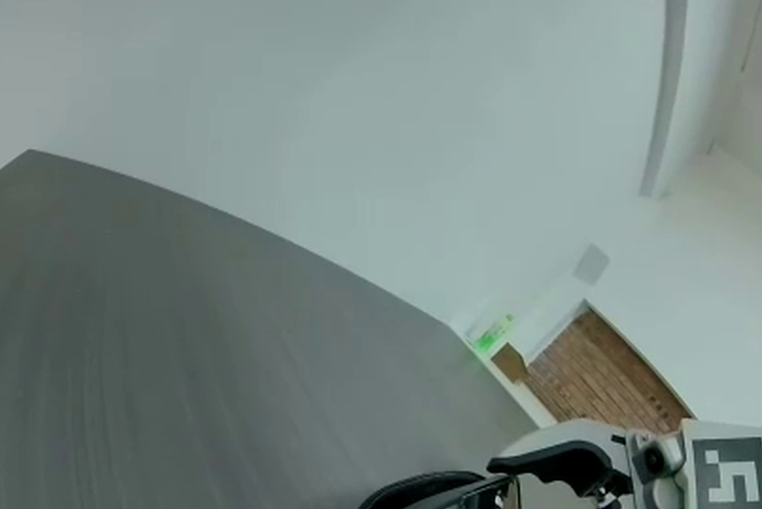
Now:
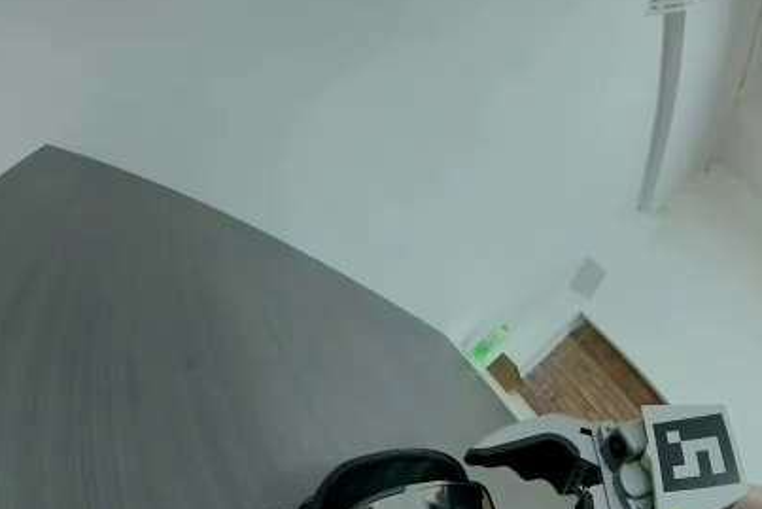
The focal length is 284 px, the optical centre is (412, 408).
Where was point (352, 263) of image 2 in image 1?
[353, 258]
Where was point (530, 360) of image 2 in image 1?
[534, 349]
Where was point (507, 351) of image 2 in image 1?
[512, 340]
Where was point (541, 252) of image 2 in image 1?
[544, 240]
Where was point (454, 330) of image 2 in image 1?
[457, 320]
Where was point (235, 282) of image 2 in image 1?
[235, 285]
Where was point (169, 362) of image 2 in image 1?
[170, 379]
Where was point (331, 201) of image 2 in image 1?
[330, 194]
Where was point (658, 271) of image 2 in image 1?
[662, 257]
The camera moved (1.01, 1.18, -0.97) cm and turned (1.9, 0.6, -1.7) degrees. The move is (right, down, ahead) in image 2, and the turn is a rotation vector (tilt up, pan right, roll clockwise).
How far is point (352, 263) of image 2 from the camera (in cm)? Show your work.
Same point in image 1: (353, 258)
Lens distortion: too large to triangulate
Depth ≈ 62.8 cm
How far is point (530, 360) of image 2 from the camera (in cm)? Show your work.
Same point in image 1: (534, 349)
Lens distortion: small
With the camera's turn undone = (534, 349) rotated by (-1.9, -0.6, 1.7) degrees = (531, 363)
Parallax in y = 363 - 360 = 3 px, too small to triangulate
Depth ≈ 170.7 cm
